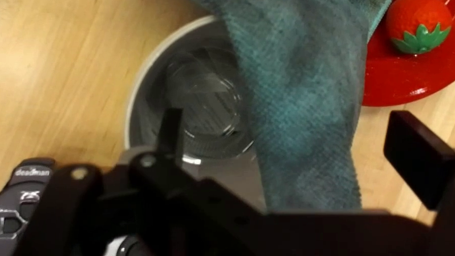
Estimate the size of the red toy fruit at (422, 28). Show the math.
Physical size ≈ 4.6 cm
Opposite edges: (395, 1), (439, 45)
Size in pixels = √((439 − 395)² + (45 − 1)²) = 62 px
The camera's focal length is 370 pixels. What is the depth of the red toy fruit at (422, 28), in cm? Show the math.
Depth = focal length × physical size ÷ size in pixels = 370 × 4.6 ÷ 62 = 27.5 cm
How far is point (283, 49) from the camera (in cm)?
14.0
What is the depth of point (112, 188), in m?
0.109
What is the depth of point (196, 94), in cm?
23.2
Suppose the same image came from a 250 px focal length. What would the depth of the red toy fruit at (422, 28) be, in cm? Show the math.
Depth = focal length × physical size ÷ size in pixels = 250 × 4.6 ÷ 62 = 18.5 cm
